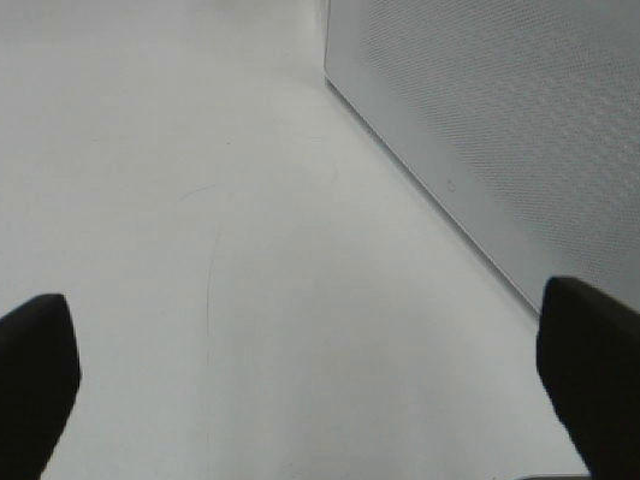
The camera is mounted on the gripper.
**what's the real distance the spot at pixel (468, 78) to the spot at pixel (368, 182)**
13.0 cm

**what's the real distance the spot at pixel (368, 318) to the spot at pixel (80, 303)**
19.3 cm

**what's the real distance the spot at pixel (252, 169) to the spot at pixel (353, 446)**
22.9 cm

**How far does the camera sit from the spot at pixel (468, 78)?**
37.0 cm

**Can you tell how far the spot at pixel (368, 182) is from the camera?**
47.5 cm

**Find the depth of the spot at pixel (528, 335).**
40.1 cm

**Tell which is farther away: the spot at pixel (252, 169) or the spot at pixel (368, 318).**
the spot at pixel (252, 169)

**From where this photo was taken, how far away is the spot at pixel (80, 303)?**
40.0 cm

